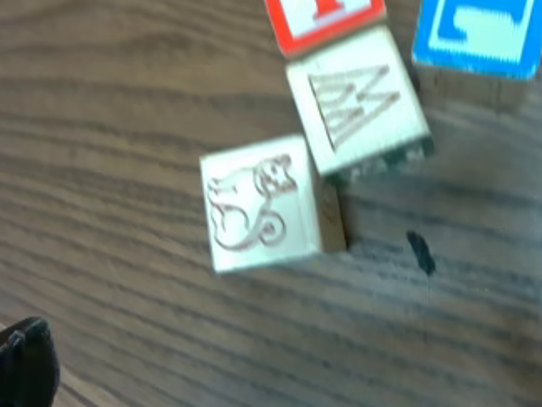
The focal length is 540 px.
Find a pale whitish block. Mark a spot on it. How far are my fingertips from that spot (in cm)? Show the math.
Where the fingertips would meet: pixel (313, 349), depth ≈ 9.5 cm
Pale whitish block: pixel (273, 213), depth ≈ 13.8 cm
Ahead = object depth - fingertip depth = 13.8 - 9.5 = 4.3 cm
Right of the fingertips ≈ -1.0 cm
Down from the fingertips ≈ -1.9 cm
Distance = √(ahead² + right² + down²) = √(4.3² + (-1.0)² + (-1.9)²) = 4.8 cm
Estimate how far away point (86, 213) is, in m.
0.19
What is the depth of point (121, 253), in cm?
18.2
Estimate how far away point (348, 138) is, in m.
0.14
